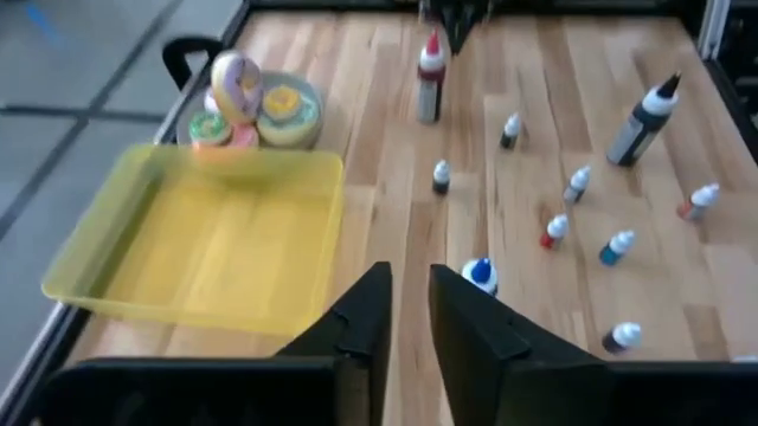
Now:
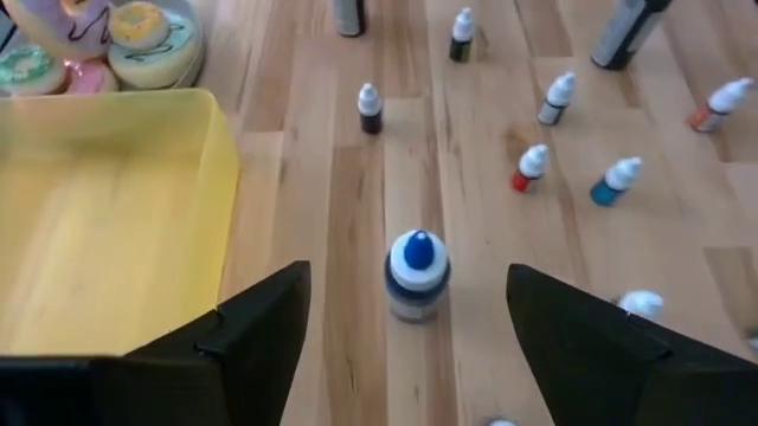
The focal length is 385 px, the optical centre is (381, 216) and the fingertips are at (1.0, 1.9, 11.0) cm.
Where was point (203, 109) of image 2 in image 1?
[329, 167]
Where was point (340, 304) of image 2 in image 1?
[411, 312]
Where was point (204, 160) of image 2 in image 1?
[334, 202]
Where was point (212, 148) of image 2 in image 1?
[338, 194]
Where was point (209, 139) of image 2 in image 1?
[336, 187]
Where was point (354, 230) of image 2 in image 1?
[423, 262]
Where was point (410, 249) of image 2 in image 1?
[475, 269]
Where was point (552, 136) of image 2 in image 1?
[573, 211]
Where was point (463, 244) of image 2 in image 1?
[502, 281]
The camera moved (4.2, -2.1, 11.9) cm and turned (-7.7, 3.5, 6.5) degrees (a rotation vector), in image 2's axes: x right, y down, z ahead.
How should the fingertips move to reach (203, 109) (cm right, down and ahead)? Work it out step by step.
Match in image 1: (329, 167)
Lens distortion: small
Without the rotation = (329, 167) rotated by (7.7, -3.5, -6.5) degrees = (295, 120)
Disparity in x = 295 − 203 = 92 px
Pixels from centre = 295 − 381 = -86 px
Depth = (focal length × move right − pixels from centre × move ahead) ÷ disparity = (385 × 4.2 − (-86) × 11.9) ÷ 92 = (1617 − (-1023.4)) ÷ 92 = 2640.4 ÷ 92 = 28.7 cm
Right of the camera ≈ -13.5 cm
Down from the camera ≈ -8.1 cm
Offset = (right, down, depth) − fingertips = (-13.5, -8.1, 28.7) − (1.0, 1.9, 11.0) = (-14.5, -10.0, 17.7) cm
Between the fingers? no
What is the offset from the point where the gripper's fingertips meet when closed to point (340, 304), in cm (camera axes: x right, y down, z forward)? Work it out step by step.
Match in image 1: (411, 312)
Lens distortion: small
Without the rotation = (411, 312) rotated by (7.7, -3.5, -6.5) degrees = (395, 256)
Disparity in x = 395 − 340 = 55 px
Pixels from centre = 395 − 381 = 14 px
Depth = (focal length × move right − pixels from centre × move ahead) ÷ disparity = (385 × 4.2 − 14 × 11.9) ÷ 55 = (1617 − 166.6) ÷ 55 = 1450.4 ÷ 55 = 26.4 cm
Right of the camera = (x − centre x) × depth ÷ focal length = (340 − 381) × 26.4 ÷ 385 = -2.8 cm
Down from the camera = (y − centre y) × depth ÷ focal length = (304 − 216) × 26.4 ÷ 385 = 6.0 cm
Offset = (right, down, depth) − fingertips = (-2.8, 6.0, 26.4) − (1.0, 1.9, 11.0) = (-3.8, 4.1, 15.4) cm
Between the fingers? no
